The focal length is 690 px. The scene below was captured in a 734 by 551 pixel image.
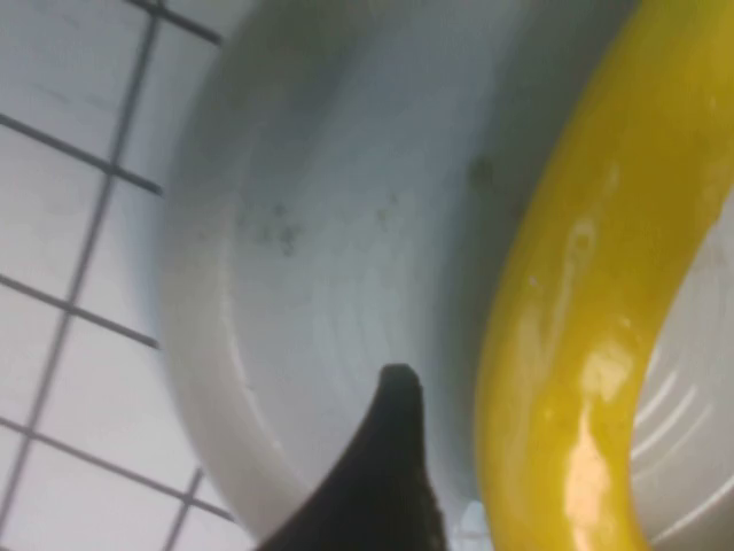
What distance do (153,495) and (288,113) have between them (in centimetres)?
11.7

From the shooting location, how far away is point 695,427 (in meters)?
0.195

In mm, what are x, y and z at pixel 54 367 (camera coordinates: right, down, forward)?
(-87, 22, 196)

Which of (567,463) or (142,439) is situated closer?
(567,463)

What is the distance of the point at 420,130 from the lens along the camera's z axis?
0.175m

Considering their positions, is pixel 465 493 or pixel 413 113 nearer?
pixel 413 113

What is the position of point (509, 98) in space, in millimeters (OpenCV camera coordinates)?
(36, -48, 173)

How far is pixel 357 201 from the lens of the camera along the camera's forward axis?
18.0cm

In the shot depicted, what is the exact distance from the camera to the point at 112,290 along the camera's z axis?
0.190m

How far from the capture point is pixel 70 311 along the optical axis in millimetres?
192

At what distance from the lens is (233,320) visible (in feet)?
0.612

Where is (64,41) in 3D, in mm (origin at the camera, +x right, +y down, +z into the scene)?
(-74, -61, 173)

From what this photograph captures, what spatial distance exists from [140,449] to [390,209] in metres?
0.100

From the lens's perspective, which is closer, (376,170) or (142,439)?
(376,170)

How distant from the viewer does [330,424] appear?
195 millimetres

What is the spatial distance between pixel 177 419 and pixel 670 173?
14.3cm

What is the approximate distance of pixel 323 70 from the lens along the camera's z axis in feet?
0.556

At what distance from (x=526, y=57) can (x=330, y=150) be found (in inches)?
2.08

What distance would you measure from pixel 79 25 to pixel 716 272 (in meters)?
0.173

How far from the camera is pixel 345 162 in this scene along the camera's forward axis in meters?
0.177

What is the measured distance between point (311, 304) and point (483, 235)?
4.9cm
